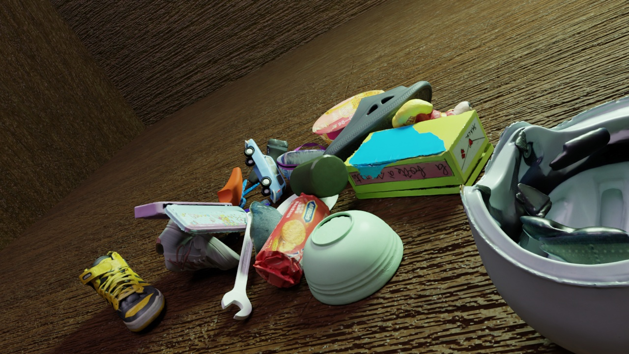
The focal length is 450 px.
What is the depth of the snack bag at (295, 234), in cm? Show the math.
Edges: (310, 195), (271, 284)
Real size parallel to the image plane ~ 15.8 cm
Apparent size = sqrt((310 - 271)**2 + (284 - 195)**2) = 97 px
Depth = focal length * real size / apparent size = 450 * 15.8 / 97 = 73.3 cm
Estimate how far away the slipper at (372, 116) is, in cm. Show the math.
Edges: (325, 152), (426, 81)
Real size parallel to the image plane ~ 25.0 cm
Apparent size = sqrt((426 - 325)**2 + (152 - 81)**2) = 123 px
Depth = focal length * real size / apparent size = 450 * 25.0 / 123 = 91.5 cm
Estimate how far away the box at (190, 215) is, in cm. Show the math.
Edges: (134, 217), (246, 219)
Real size parallel to the image plane ~ 21.5 cm
Apparent size = sqrt((246 - 134)**2 + (219 - 217)**2) = 112 px
Depth = focal length * real size / apparent size = 450 * 21.5 / 112 = 86.4 cm
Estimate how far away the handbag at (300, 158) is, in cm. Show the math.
Edges: (281, 175), (321, 145)
Real size parallel to the image plane ~ 11.3 cm
Apparent size = sqrt((321 - 281)**2 + (175 - 145)**2) = 50 px
Depth = focal length * real size / apparent size = 450 * 11.3 / 50 = 101.7 cm
